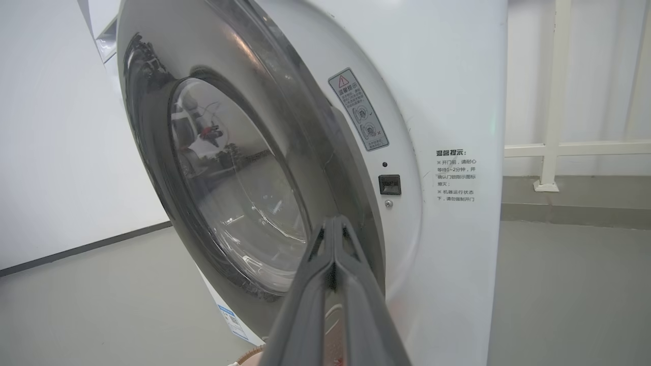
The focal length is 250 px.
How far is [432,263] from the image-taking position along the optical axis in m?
0.24

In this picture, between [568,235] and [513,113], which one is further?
[513,113]

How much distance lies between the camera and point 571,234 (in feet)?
2.35

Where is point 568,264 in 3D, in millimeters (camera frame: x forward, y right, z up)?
(628, 640, -217)

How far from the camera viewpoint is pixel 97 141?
1.13 m

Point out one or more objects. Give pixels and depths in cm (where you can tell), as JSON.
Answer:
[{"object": "white wall", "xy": [50, 127], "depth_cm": 105.6}, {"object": "door", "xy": [153, 168]}, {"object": "white railing", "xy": [554, 101], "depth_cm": 75.9}]

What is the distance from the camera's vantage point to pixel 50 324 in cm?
84.4

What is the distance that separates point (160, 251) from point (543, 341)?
1.37m

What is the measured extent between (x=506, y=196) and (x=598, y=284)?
0.35 metres

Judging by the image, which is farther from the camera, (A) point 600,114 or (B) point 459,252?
(A) point 600,114

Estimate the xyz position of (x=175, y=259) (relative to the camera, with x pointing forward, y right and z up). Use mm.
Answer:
(1059, -635, -333)

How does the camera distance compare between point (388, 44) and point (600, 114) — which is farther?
point (600, 114)

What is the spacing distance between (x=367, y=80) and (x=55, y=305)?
144.5 centimetres

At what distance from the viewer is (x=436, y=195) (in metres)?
0.22

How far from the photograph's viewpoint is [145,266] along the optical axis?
1.05m

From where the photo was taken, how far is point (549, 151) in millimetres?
796

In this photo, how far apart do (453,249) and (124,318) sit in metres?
1.05

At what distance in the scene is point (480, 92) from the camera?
17.2cm
